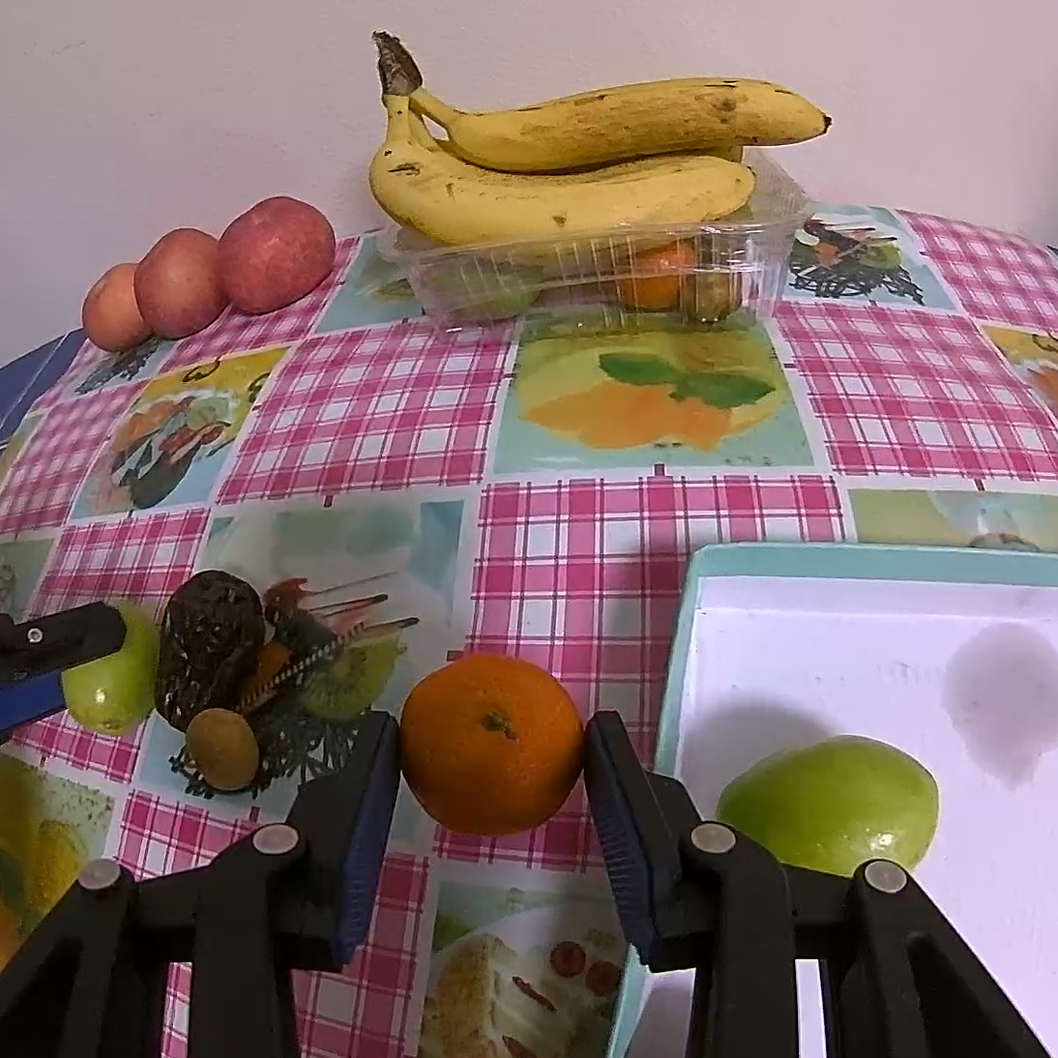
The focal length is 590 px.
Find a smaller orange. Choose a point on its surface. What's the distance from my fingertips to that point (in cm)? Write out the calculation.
Where the fingertips would meet: at (490, 739), depth ≈ 12.9 cm
Smaller orange: at (490, 729), depth ≈ 10.8 cm
Forward = object depth - fingertip depth = 10.8 - 12.9 = -2.1 cm
Right of the fingertips ≈ 0.0 cm
Down from the fingertips ≈ -0.8 cm
Total distance = √(forward² + right² + down²) = √((-2.1)² + 0.0² + (-0.8)²) = 2.2 cm
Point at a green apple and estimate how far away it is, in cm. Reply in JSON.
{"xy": [839, 804], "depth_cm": 10.0}
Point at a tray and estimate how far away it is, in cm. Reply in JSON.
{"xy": [974, 651], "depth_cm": 13.2}
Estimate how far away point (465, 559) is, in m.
0.196
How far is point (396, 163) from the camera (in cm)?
20.8
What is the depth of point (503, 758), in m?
0.107
